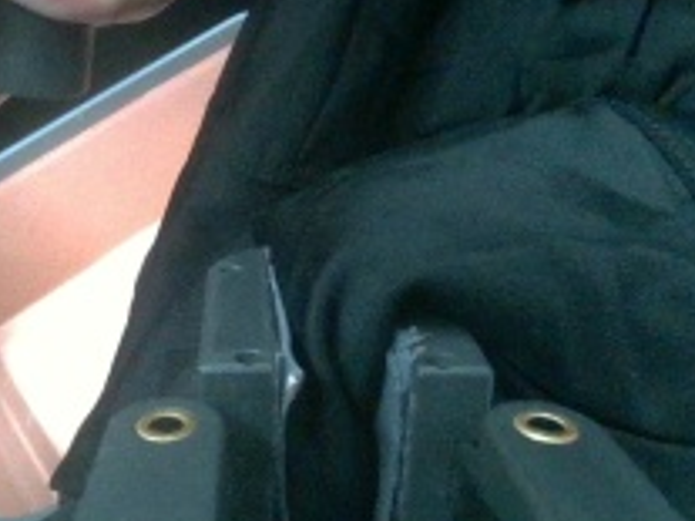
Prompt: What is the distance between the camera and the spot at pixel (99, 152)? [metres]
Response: 0.372 metres

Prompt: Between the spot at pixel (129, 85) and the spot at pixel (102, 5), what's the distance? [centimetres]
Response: 25.6 centimetres

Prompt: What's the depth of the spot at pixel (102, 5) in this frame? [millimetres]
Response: 128 millimetres

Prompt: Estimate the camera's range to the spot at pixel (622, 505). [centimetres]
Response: 6.5 centimetres

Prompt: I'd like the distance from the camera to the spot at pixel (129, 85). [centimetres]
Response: 37.0 centimetres

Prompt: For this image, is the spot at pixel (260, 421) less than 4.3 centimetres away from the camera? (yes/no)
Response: No

